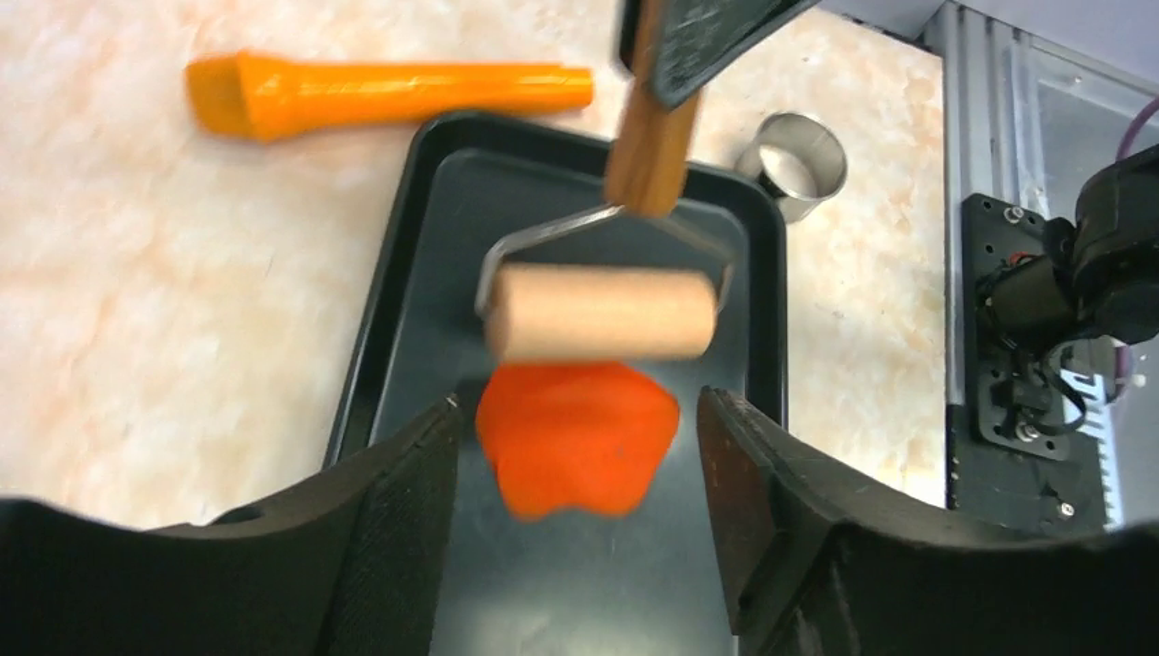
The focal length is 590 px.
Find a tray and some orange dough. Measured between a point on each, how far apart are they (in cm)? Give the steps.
Tray: at (573, 584), depth ~ 30.7 cm
Orange dough: at (577, 422), depth ~ 33.4 cm
Gap across the image ~ 8.0 cm
Depth gap = 33.4 - 30.7 = 2.7 cm
Distance = sqrt(gap across the image**2 + depth gap**2) = sqrt(8.0**2 + 2.7**2) = 8.4 cm
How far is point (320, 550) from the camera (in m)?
0.07
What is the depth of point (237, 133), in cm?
32.2
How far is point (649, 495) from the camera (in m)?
0.33
